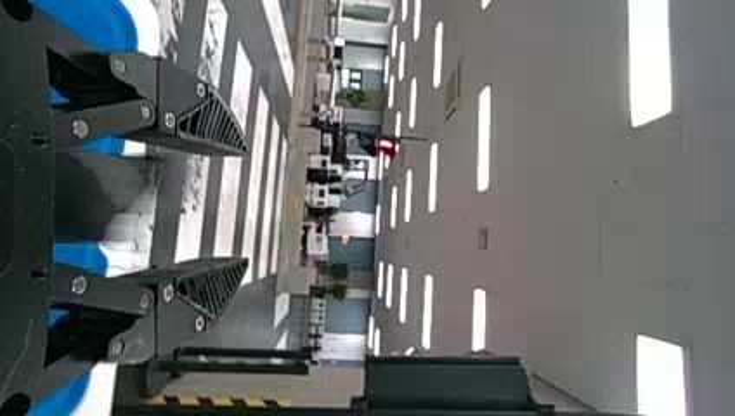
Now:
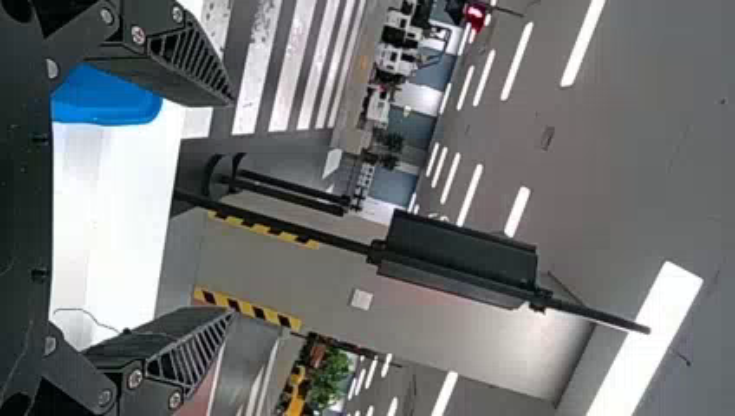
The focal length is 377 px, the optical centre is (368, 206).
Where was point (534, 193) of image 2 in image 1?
[489, 292]
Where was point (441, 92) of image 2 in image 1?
[372, 215]
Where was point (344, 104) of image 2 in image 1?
[283, 248]
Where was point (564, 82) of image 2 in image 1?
[480, 187]
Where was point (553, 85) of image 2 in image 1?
[472, 191]
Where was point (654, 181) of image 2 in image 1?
[592, 259]
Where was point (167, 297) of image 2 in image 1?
out of view
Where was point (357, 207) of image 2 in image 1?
[316, 347]
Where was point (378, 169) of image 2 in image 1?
[329, 301]
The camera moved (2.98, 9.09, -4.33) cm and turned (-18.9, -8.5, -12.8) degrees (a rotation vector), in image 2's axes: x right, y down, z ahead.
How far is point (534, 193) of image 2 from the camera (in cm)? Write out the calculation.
In image 1: (489, 292)
Lens distortion: small
Without the rotation = (489, 292) rotated by (18.9, 8.5, 12.8) degrees = (540, 200)
Shift in y = 200 - 193 = 7 px, too small to triangulate
Depth by eye ≈ 394.8 cm
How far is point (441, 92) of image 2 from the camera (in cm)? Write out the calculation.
In image 1: (372, 215)
Lens distortion: small
Without the rotation = (372, 215) rotated by (18.9, 8.5, 12.8) degrees = (442, 94)
Shift in y = 94 - 92 = 2 px, too small to triangulate
Depth by eye ≈ 947.8 cm
